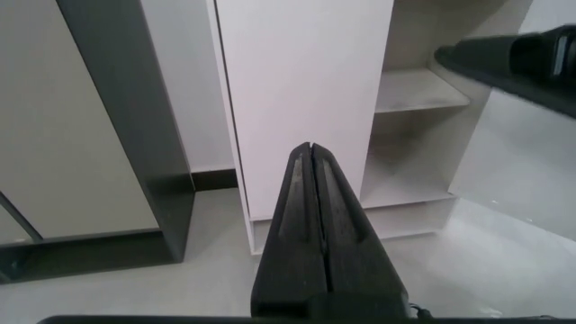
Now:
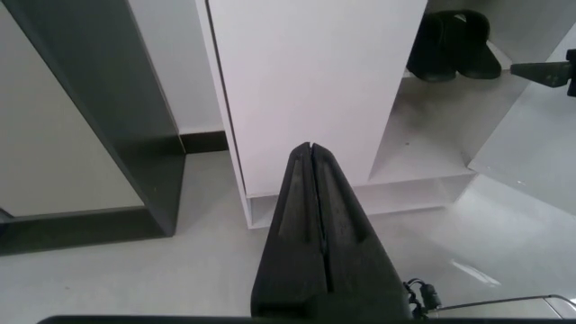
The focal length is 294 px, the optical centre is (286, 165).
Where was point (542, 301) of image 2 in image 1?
out of view
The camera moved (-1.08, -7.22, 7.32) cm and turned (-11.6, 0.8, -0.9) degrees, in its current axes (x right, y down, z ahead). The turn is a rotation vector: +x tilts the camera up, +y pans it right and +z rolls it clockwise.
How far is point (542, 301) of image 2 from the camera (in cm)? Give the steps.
Same point in image 1: out of view, so can't triangulate
Depth by eye ~ 57.3 cm
